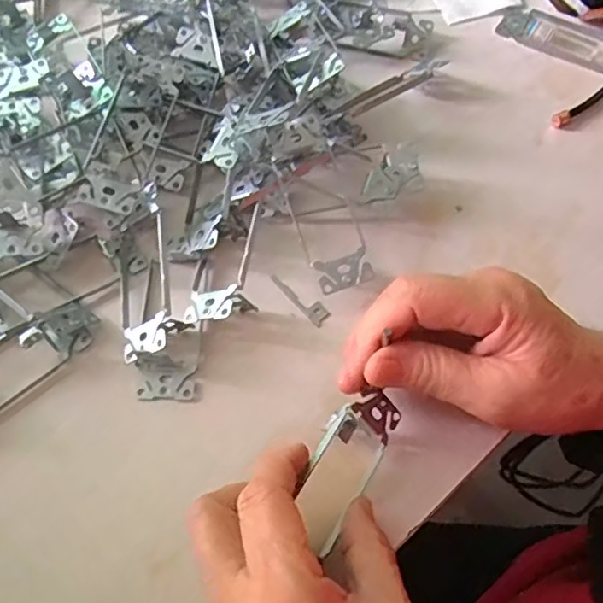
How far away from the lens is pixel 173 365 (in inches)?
13.02

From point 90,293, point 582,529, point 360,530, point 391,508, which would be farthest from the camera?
point 582,529

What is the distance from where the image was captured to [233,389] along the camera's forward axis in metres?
0.330

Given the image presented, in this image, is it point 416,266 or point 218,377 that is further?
point 416,266

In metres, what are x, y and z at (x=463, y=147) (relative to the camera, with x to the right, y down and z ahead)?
(0.112, -0.107, 0.409)

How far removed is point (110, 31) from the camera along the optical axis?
403 mm

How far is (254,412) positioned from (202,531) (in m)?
0.088

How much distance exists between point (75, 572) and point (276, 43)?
354 mm

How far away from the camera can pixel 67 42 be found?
39.8cm

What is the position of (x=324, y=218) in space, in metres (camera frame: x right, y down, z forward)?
(0.015, -0.053, 0.378)

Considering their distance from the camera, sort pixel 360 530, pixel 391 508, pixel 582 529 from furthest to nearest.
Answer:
pixel 582 529 > pixel 391 508 > pixel 360 530

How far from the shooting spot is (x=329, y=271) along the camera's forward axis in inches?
13.60

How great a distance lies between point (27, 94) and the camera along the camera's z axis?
36.5cm

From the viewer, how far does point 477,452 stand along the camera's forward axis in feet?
1.055

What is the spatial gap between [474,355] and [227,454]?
13.9 centimetres

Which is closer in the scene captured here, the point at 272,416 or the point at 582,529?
the point at 272,416

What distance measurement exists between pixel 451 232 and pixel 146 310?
198mm

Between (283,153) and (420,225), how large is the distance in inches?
3.96

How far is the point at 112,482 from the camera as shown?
0.994 ft

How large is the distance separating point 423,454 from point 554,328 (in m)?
0.099

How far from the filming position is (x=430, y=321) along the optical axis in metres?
0.270

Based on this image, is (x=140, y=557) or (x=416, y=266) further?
(x=416, y=266)

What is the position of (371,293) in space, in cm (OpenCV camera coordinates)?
(4.2, -0.5, 35.5)
